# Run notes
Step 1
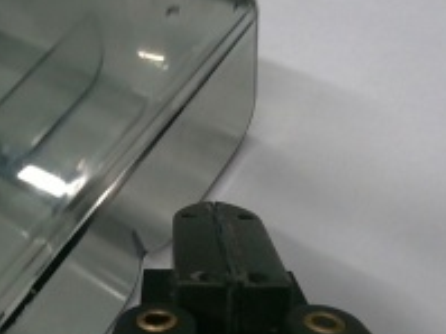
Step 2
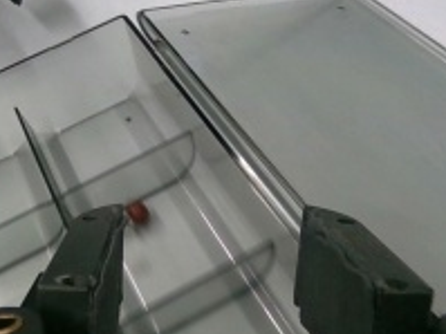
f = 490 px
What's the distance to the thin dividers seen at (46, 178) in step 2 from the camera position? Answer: Approximately 18.8cm.
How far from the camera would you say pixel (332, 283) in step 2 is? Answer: Approximately 8.7cm.
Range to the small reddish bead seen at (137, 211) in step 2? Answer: Approximately 19.3cm.
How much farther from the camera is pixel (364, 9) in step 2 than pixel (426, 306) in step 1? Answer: 14.2cm.
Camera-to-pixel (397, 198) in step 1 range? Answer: Approximately 14.5cm.
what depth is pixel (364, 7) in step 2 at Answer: Approximately 27.0cm.
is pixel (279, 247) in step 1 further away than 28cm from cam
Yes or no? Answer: No.
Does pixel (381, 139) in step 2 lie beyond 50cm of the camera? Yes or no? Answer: No.
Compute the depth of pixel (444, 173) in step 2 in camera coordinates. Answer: Approximately 20.3cm.
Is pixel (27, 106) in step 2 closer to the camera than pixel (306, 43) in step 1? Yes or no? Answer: No.
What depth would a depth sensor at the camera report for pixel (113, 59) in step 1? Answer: Approximately 18.7cm.
